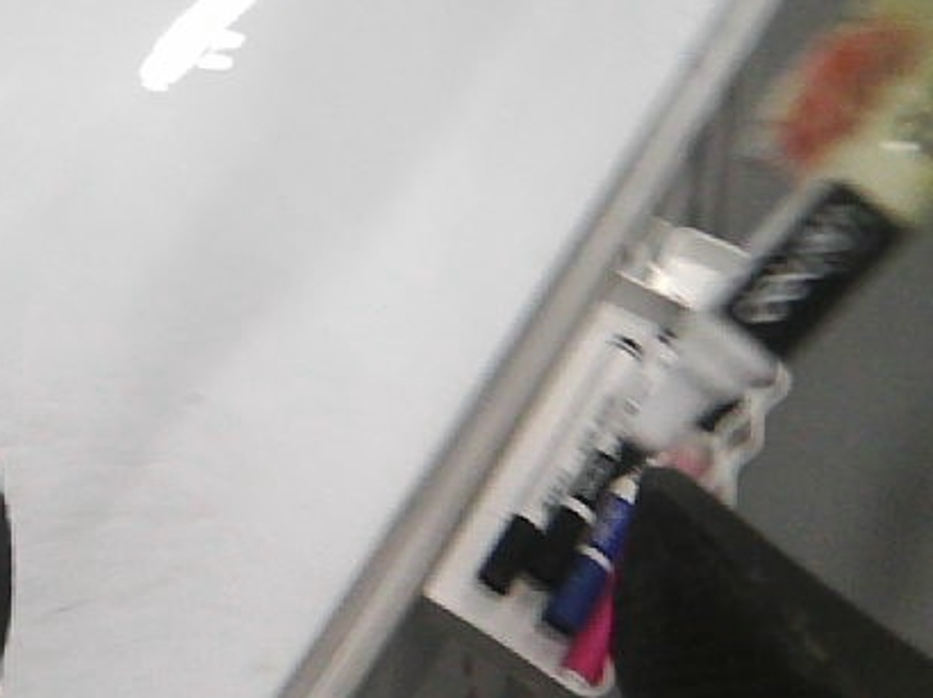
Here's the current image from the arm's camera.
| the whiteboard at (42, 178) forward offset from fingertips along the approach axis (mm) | 174 |
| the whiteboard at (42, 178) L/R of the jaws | left |
